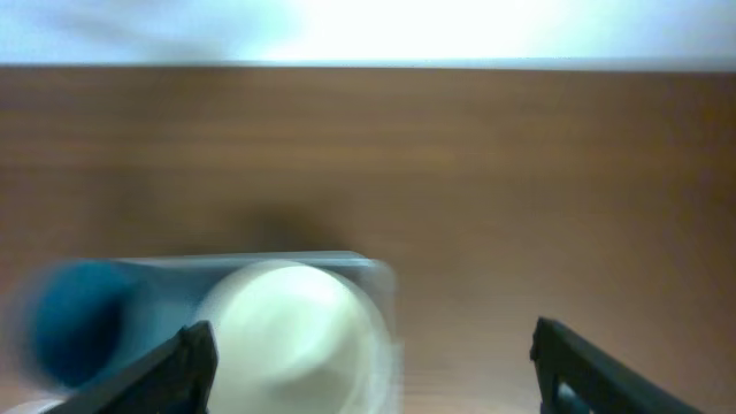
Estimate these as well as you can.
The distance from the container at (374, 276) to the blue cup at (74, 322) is 0.289 meters.
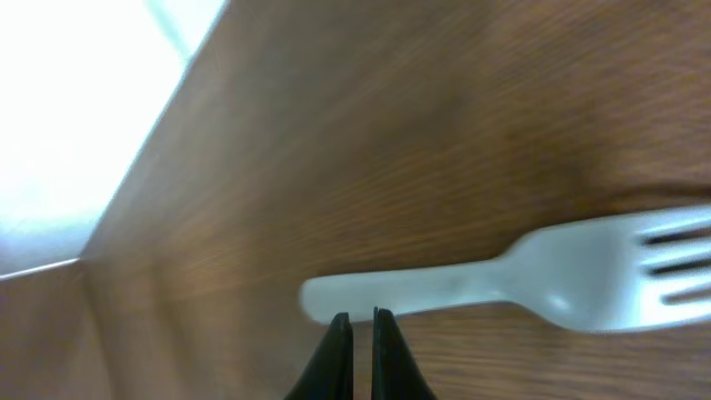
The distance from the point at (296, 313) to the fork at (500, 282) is 0.125 meters.
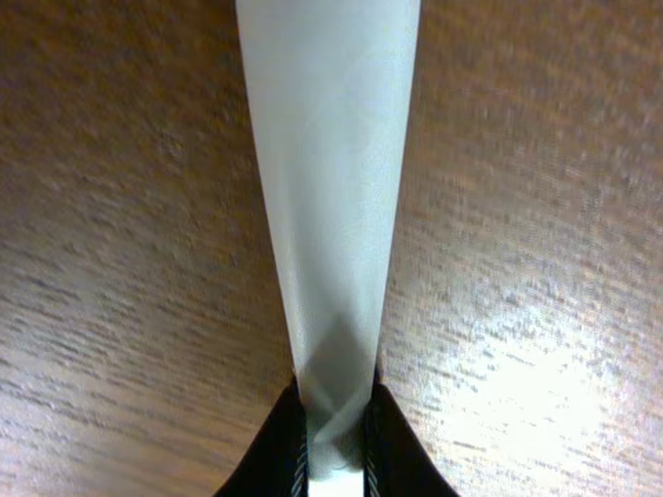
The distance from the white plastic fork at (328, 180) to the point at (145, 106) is 0.029 meters.
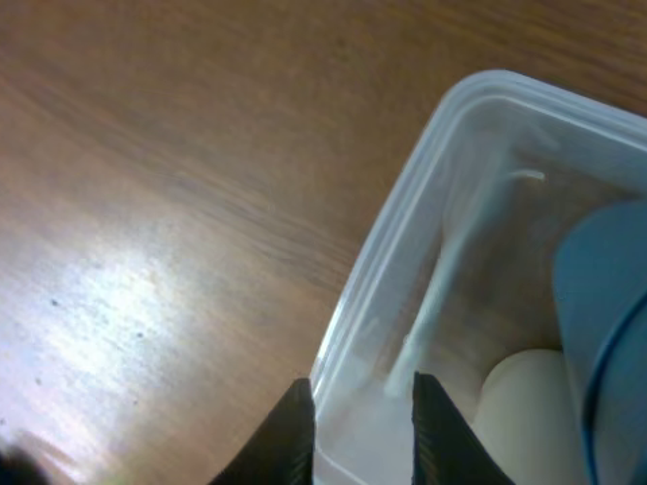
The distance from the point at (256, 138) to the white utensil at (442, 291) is 0.156 meters.
